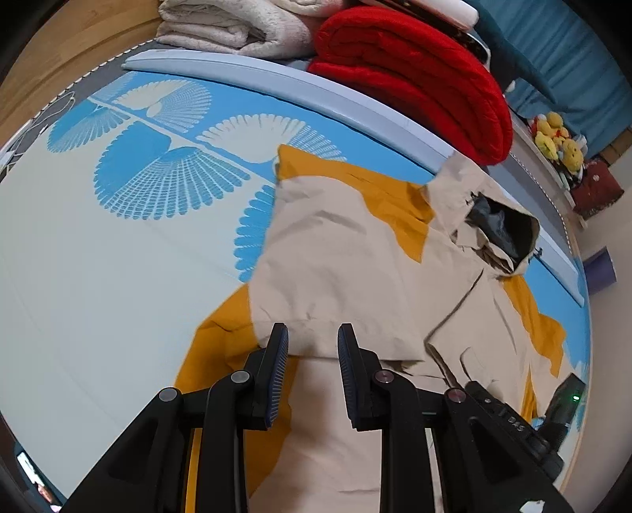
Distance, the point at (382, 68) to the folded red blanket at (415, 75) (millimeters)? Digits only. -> 75
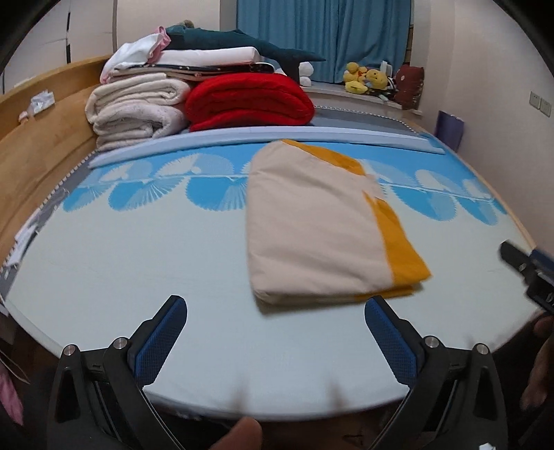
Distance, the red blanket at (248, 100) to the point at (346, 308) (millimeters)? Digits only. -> 818
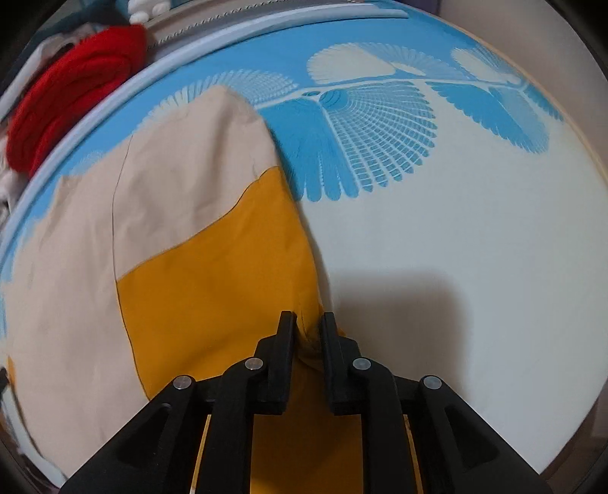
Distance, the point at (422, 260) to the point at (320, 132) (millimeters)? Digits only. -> 139
